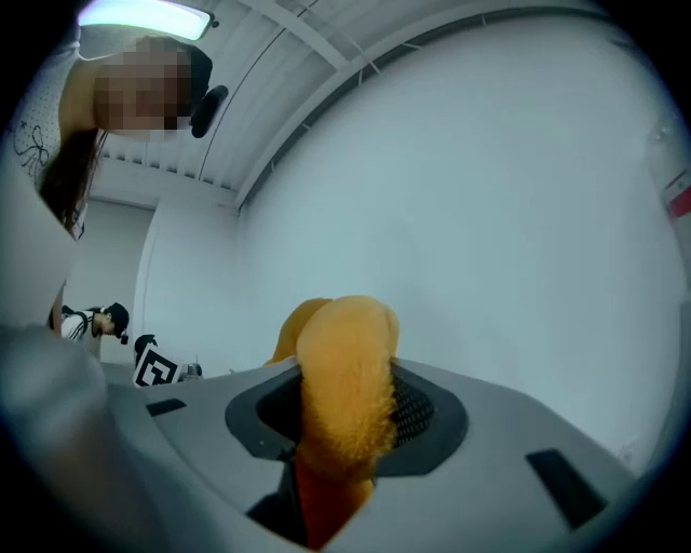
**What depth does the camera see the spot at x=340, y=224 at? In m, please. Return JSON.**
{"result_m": 0.760}

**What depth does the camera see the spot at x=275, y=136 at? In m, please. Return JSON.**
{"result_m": 1.091}

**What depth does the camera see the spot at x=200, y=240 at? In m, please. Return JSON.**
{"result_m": 1.367}

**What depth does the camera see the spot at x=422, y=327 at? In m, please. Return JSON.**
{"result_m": 0.483}

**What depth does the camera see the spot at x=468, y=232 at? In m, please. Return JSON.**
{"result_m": 0.420}

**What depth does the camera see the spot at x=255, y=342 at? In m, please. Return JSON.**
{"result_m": 1.253}

